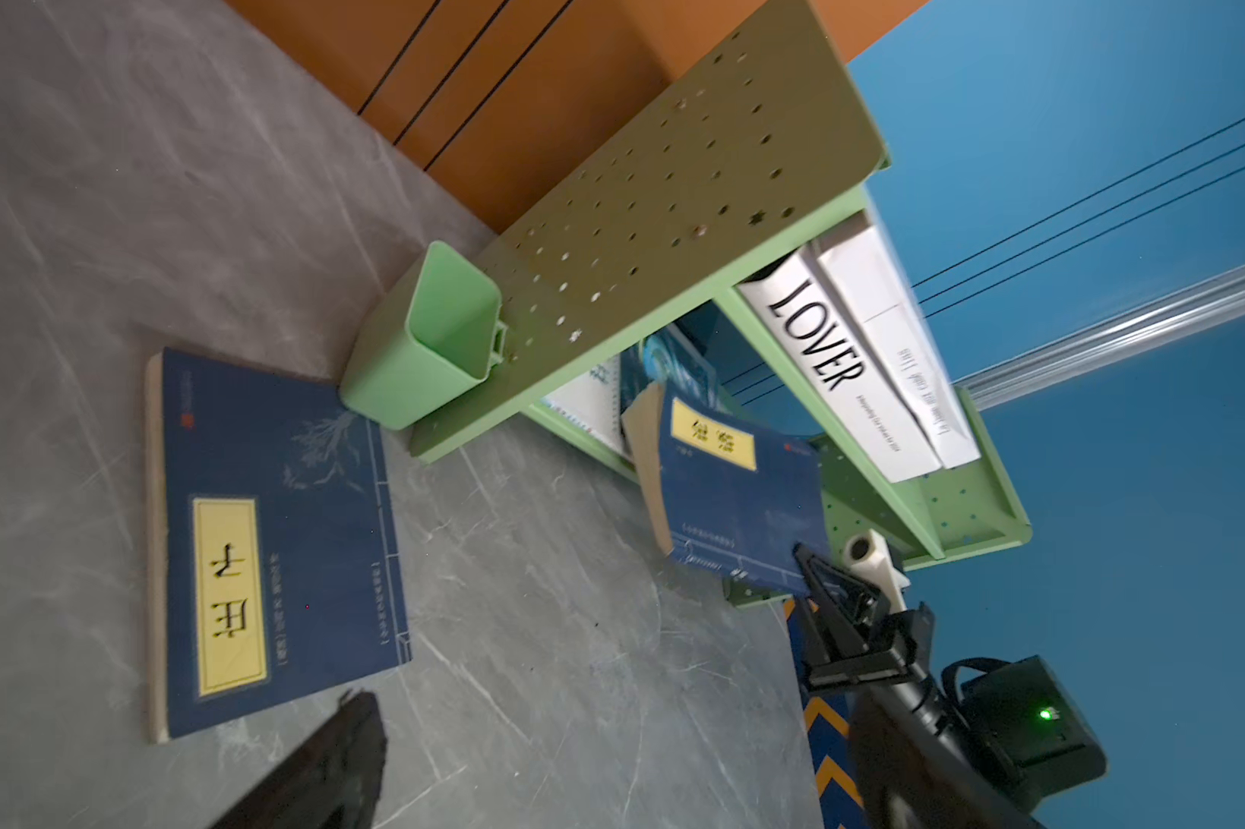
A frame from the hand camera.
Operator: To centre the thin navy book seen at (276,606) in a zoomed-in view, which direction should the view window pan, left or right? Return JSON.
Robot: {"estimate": "left"}
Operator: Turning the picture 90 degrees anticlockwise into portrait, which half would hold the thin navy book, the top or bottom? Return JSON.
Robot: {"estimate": "bottom"}
